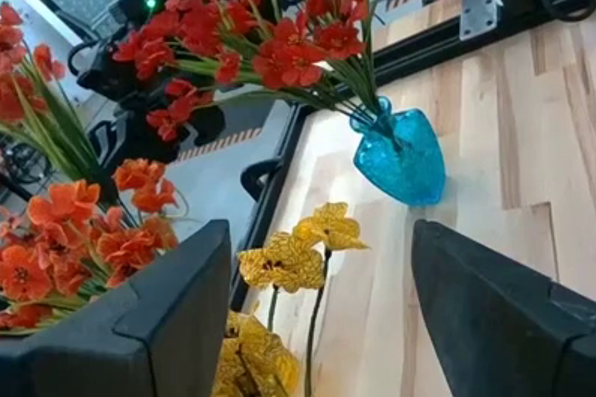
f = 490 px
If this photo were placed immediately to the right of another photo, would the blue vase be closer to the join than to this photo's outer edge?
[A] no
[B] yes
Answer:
A
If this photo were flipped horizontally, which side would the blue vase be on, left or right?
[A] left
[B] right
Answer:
A
